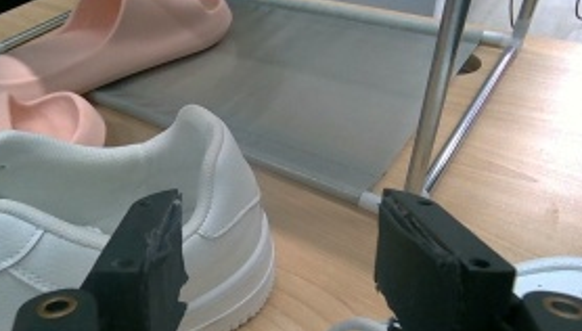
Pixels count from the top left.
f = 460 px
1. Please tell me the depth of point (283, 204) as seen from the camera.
29.7 cm.
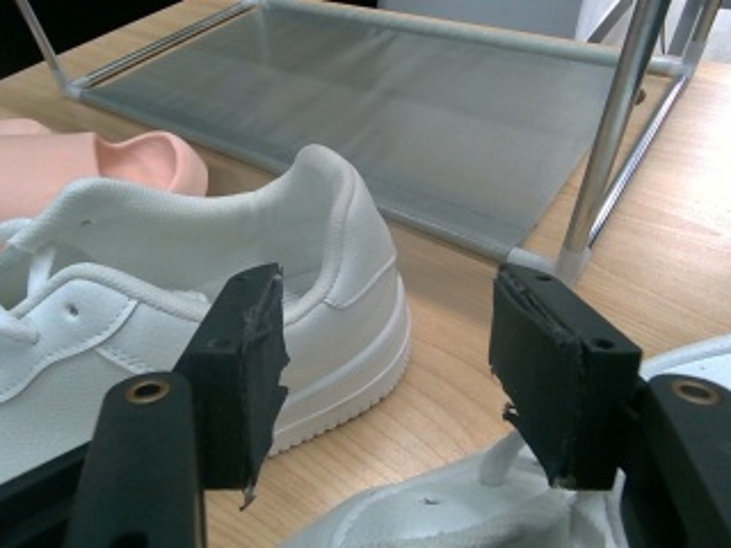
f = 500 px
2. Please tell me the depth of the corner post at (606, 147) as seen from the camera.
19.7 cm.
